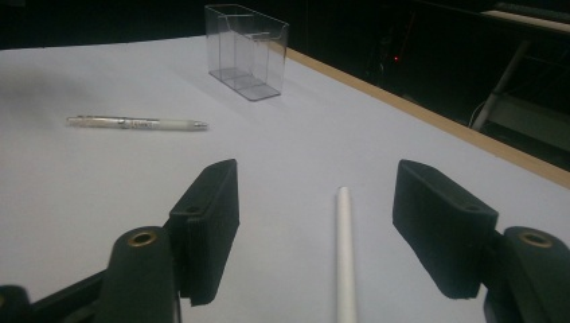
[request] Are the camera and point <32, 195> separated by more than 10 cm?
[reply] Yes.
[request] Would point <328, 24> be more than 300 cm from the camera in this shot?
[reply] No.
[request] Give me the range from the camera to point <231, 51>. No need to be exact. Tell me briefly.
[reply] About 41 cm.
